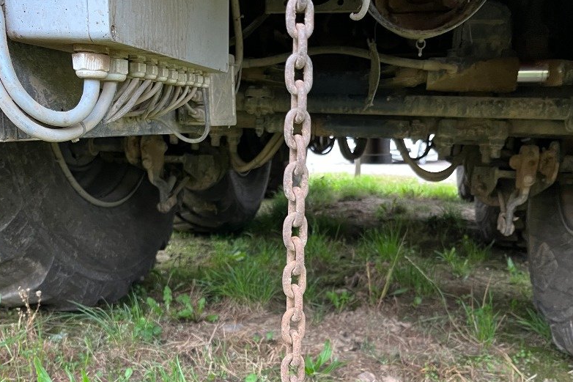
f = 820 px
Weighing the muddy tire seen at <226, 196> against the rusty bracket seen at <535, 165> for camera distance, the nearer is the rusty bracket.
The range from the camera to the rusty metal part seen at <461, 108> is 7 feet.
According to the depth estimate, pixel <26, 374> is 7 feet from the camera.
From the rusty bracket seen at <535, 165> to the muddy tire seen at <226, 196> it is 5 feet.
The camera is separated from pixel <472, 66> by 7 feet.
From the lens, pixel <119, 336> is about 8 feet away.
